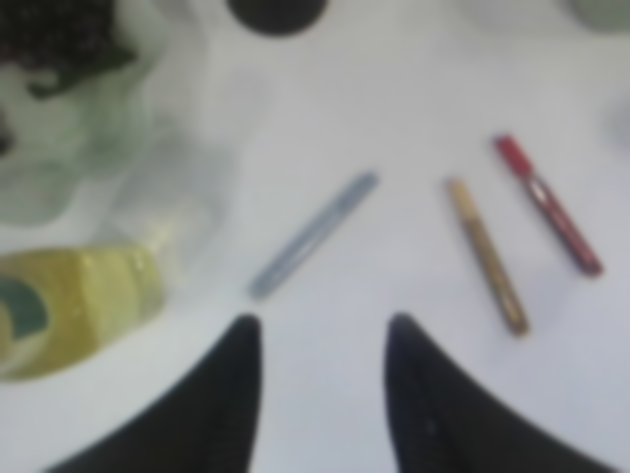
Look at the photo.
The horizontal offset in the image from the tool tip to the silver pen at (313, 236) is 0.005 m left.
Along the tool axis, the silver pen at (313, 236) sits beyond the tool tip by 0.225 m.
